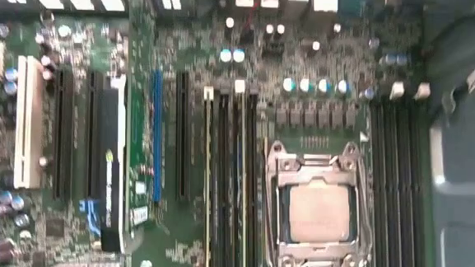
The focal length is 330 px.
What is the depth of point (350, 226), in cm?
23.5
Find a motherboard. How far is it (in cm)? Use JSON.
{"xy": [173, 163], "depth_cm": 23.1}
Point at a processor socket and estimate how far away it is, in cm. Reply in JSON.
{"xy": [319, 230], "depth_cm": 23.1}
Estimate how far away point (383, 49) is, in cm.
25.2
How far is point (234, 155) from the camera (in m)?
0.233
